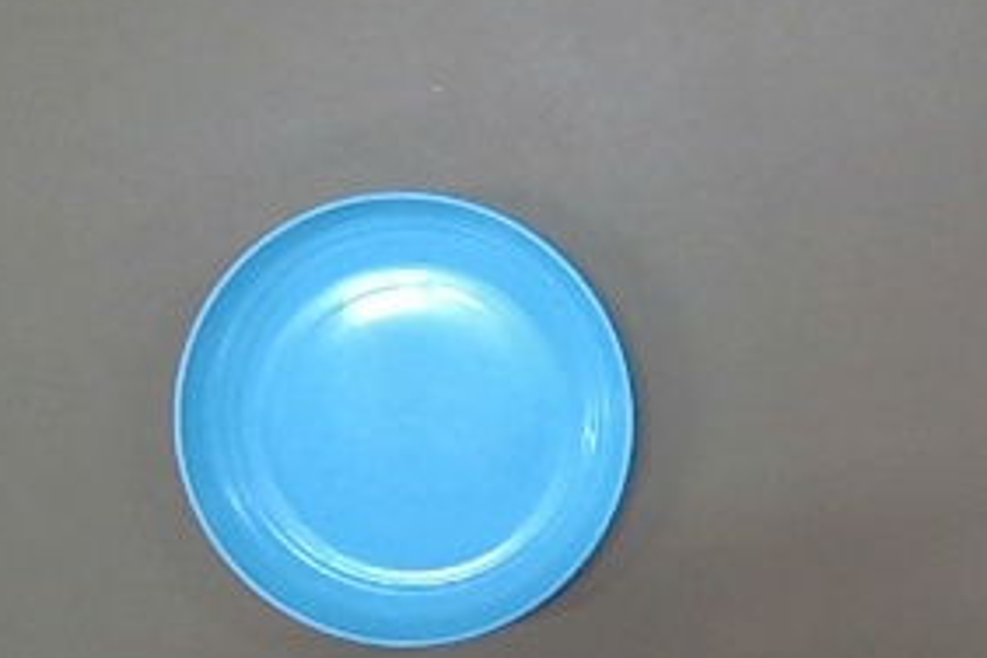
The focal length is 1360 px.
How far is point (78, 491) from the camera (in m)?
0.609
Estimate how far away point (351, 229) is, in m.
0.593
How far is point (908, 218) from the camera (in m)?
0.613
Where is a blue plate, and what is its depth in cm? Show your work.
Position in the image: (407, 411)
Edge pixels: (176, 420), (631, 420)
Span in pixels = 631 - 176 = 455 px
True span ≈ 19.6 cm
Distance = focal length × true span / span in pixels = 1360 × 19.6 / 455 = 58.6 cm
